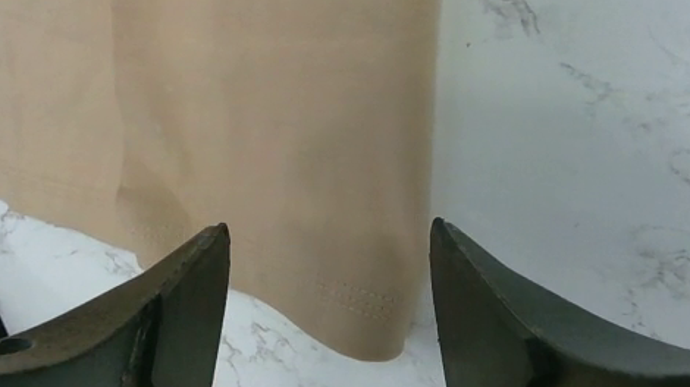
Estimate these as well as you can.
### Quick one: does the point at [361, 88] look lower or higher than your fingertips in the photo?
Higher

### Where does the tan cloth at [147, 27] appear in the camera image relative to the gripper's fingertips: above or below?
Above

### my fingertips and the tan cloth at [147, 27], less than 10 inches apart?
Yes

